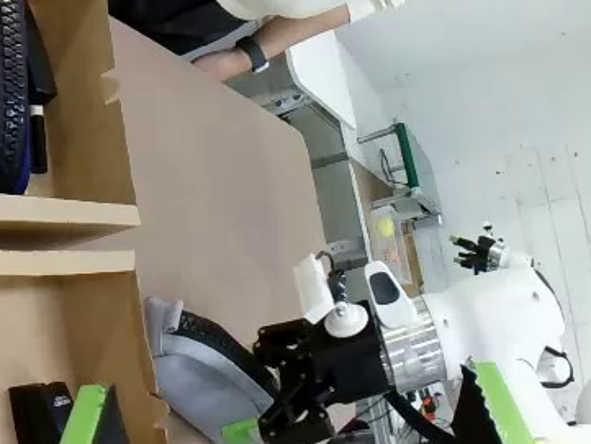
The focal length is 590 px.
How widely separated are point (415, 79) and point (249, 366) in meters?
3.271

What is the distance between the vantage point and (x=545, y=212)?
10.825ft

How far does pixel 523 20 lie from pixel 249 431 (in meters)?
3.107

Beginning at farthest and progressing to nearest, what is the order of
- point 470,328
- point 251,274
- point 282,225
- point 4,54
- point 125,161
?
point 282,225 > point 251,274 > point 470,328 > point 125,161 > point 4,54

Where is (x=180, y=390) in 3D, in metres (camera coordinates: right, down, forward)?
(-0.108, 0.160, 0.540)

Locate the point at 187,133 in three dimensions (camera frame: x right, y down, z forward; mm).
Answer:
(-138, -114, 749)

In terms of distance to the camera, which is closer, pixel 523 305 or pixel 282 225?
pixel 523 305

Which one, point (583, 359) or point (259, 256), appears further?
point (583, 359)

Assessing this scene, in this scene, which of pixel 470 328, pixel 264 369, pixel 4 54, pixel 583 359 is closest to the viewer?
pixel 4 54

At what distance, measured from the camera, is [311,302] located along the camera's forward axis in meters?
0.504

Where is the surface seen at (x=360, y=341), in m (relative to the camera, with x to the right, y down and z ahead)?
(0.059, 0.107, 0.523)

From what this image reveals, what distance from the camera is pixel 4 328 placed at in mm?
396

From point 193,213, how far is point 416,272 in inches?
83.18

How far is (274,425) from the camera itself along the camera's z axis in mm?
529

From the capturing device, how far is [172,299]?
0.630m

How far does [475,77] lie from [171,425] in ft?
10.964

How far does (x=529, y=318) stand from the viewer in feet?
1.728

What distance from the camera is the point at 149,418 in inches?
16.86

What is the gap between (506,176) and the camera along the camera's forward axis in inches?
133.50

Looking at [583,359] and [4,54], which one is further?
[583,359]

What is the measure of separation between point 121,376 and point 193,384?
11.3 cm

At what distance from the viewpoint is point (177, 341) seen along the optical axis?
0.507m

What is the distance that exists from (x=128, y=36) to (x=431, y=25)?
263.9 centimetres
